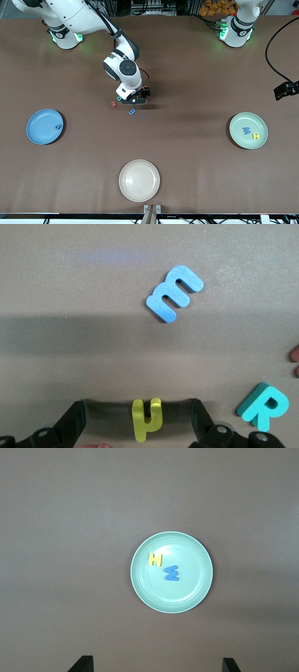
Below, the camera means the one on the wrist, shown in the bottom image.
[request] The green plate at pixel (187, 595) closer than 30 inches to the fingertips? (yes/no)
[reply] yes
